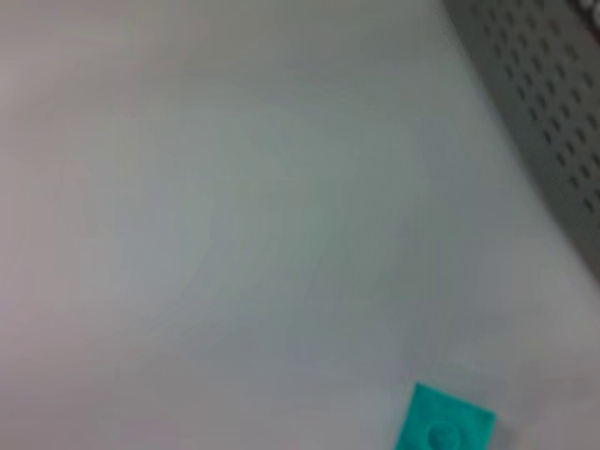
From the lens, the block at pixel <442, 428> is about 224 millimetres away.
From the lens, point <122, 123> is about 281 millimetres away.
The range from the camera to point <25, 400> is 246 millimetres.
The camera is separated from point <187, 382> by 243 millimetres.
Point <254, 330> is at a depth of 248 millimetres.
